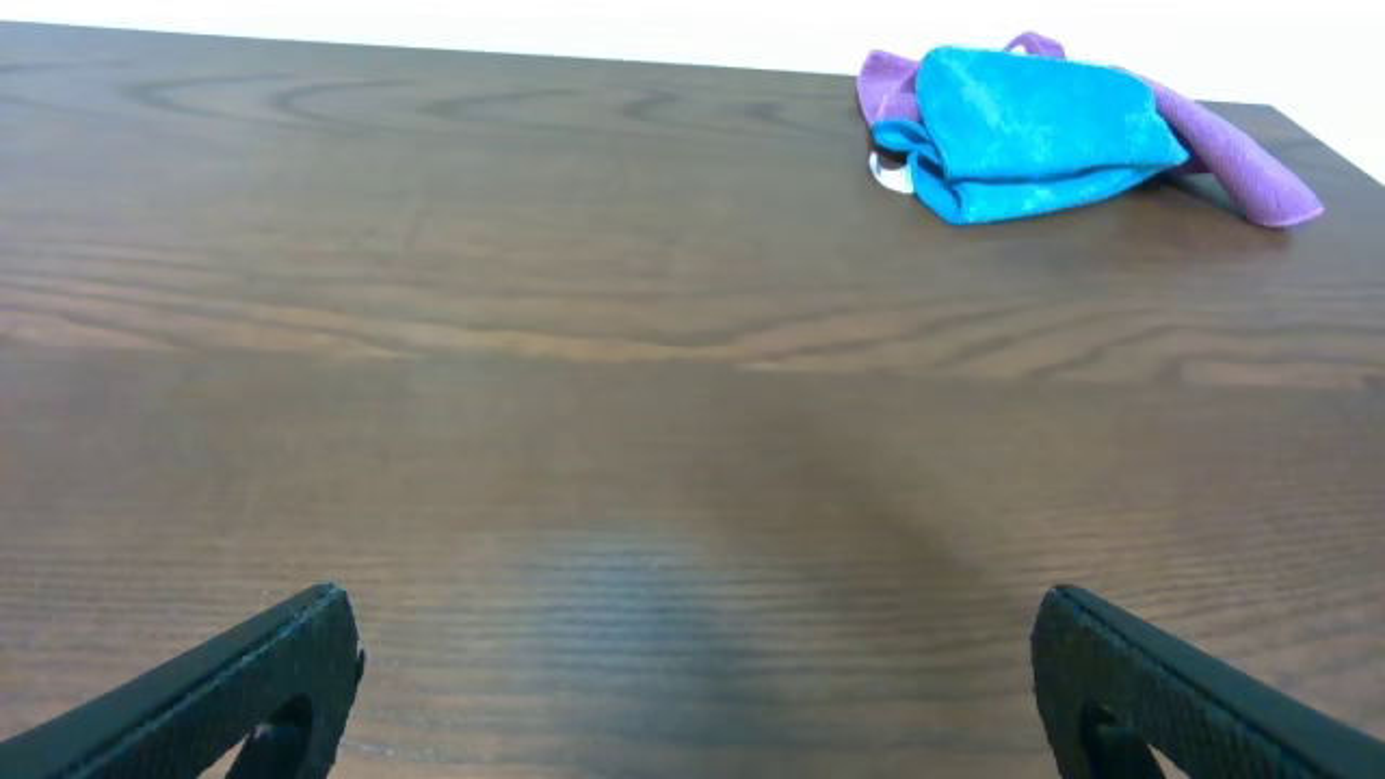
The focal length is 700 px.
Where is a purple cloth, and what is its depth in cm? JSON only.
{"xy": [1267, 191], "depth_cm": 43.3}
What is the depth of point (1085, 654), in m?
0.080
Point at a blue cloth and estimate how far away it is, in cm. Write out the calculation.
Position in the image: (1041, 137)
Edges: (1031, 57), (1031, 215)
Size in pixels = 215 - 57 = 158 px
True size ≈ 9.9 cm
Depth = focal length · true size / size in pixels = 700 · 9.9 / 158 = 43.9 cm
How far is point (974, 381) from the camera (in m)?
0.329
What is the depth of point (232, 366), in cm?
30.2
